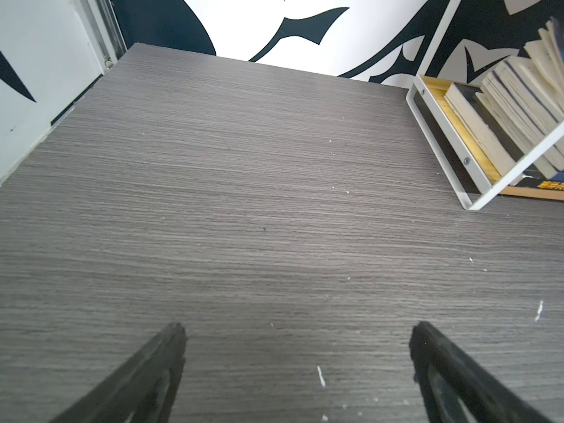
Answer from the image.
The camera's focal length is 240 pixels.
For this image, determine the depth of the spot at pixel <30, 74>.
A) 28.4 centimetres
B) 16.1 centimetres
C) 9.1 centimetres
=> A
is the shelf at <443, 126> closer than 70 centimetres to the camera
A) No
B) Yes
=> B
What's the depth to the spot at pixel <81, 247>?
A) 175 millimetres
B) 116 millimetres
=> A
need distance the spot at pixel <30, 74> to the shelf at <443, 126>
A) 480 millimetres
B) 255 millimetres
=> A
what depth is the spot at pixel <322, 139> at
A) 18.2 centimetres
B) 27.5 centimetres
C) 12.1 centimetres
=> B
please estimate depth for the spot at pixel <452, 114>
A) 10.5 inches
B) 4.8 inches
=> A
